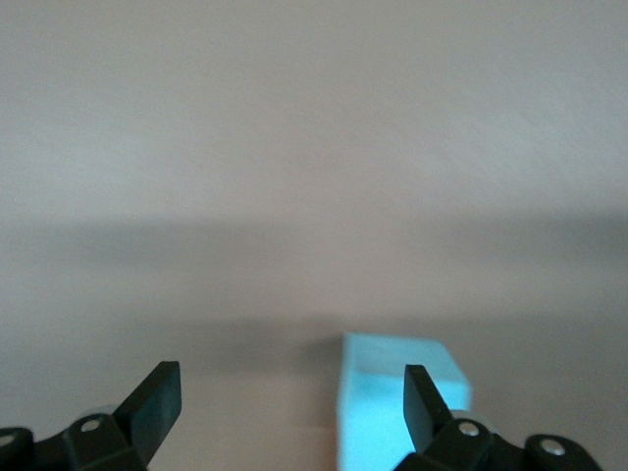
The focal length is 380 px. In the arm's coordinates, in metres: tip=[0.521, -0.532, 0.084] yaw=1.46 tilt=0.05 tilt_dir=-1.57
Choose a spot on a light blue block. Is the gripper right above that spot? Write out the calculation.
Light blue block: pixel (392, 393)
Where the gripper would land: (308, 321)
Offset right in the image ≈ 0.047 m
Offset up in the image ≈ -0.022 m
Image right, in the arm's axes = (cos(yaw), sin(yaw)) = (cos(1.46), sin(1.46)) = (0.111, 0.994)
Image up, in the arm's axes = (-sin(yaw), cos(yaw)) = (-0.994, 0.111)
Move = offset right × image right + offset up × image up = 0.047 × (0.111, 0.994) + (-0.022) × (-0.994, 0.111) = (0.027, 0.044) m
Goal = tip + move = (0.521, -0.532) + (0.027, 0.044) = (0.548, -0.488) m
Distance to move = √(0.027² + 0.044²) = 0.052 m
Lined up (within 0.02 m)? 0.052 ≥ 0.02, so no
